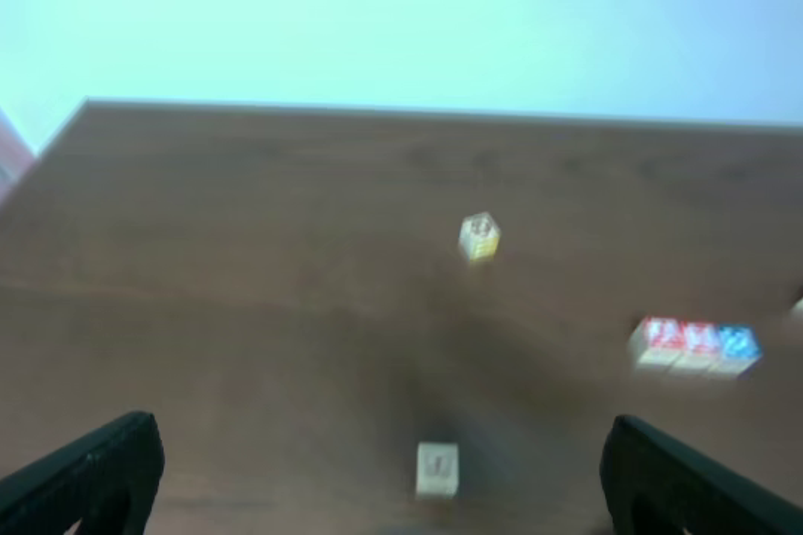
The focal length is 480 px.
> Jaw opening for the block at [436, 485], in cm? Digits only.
3.0
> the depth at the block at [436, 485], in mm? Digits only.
357
